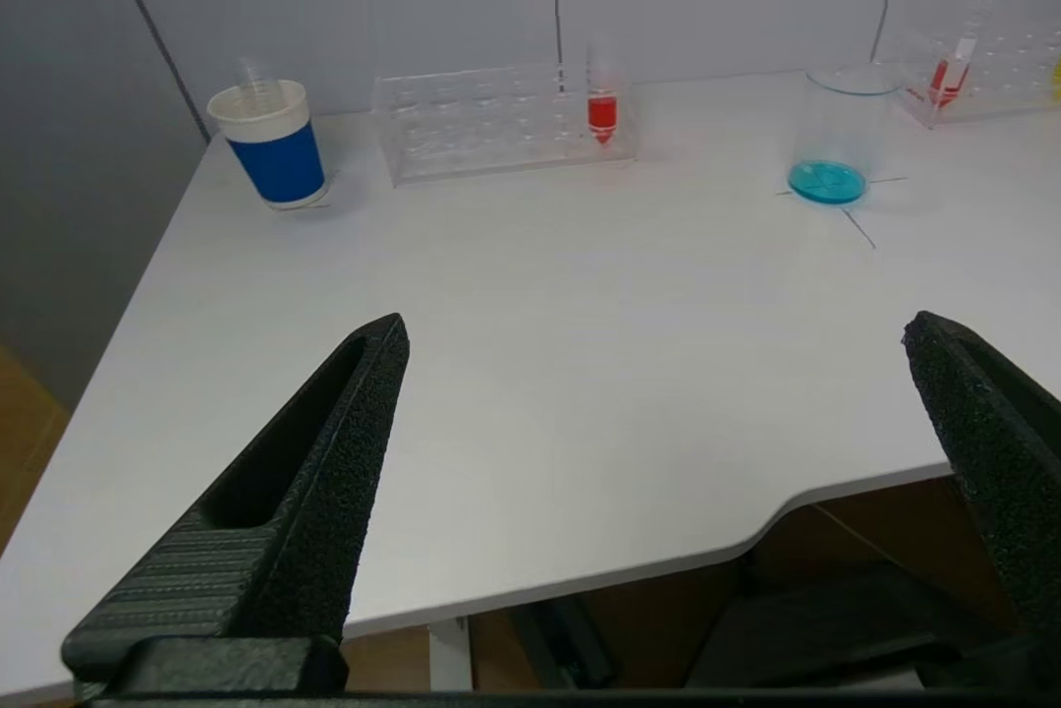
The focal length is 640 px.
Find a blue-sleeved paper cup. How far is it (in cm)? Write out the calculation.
Pixel: (270, 139)
Edge pixels: (236, 154), (314, 135)
Apparent span = sqrt((314 - 236)^2 + (154 - 135)^2) = 80 px
True span ≈ 6.6 cm
Distance = focal length * true span / apparent span = 640 * 6.6 / 80 = 52.8 cm
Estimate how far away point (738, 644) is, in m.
0.669
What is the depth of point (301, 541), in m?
0.078
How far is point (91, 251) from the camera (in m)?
0.864
